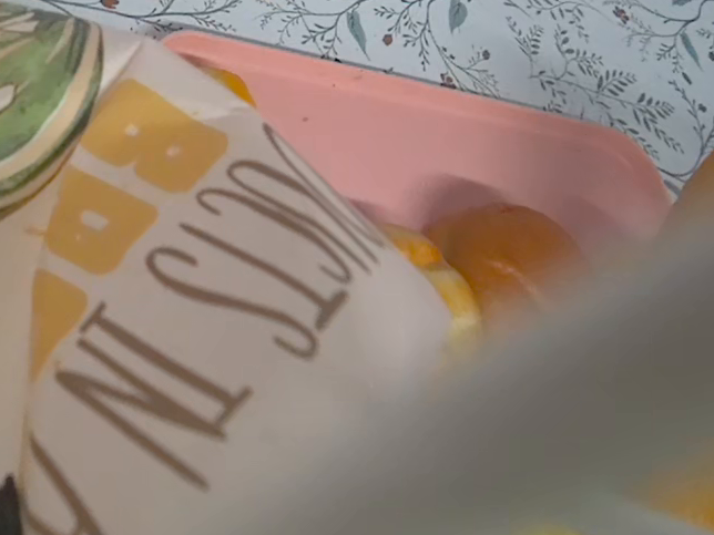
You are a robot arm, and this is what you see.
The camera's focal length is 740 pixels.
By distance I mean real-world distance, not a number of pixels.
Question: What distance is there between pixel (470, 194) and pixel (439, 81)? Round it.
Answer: 7 cm

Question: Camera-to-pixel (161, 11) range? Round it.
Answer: 40 cm

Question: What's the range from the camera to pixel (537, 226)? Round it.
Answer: 47 cm

